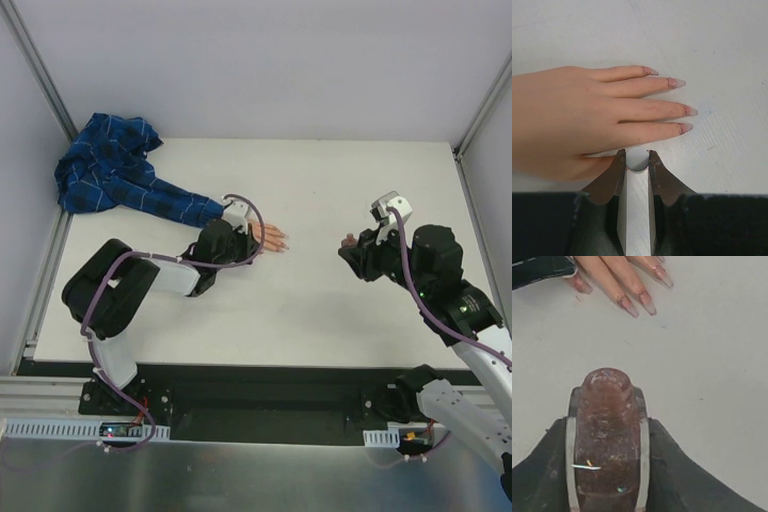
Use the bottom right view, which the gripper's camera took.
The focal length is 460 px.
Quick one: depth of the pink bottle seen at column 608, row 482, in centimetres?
Approx. 11.1 cm
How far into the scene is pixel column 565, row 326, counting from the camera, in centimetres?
Approx. 43.5 cm
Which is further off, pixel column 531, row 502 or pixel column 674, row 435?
Pixel column 674, row 435
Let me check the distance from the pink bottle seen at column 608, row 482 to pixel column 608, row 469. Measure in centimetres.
Approx. 0.4 cm
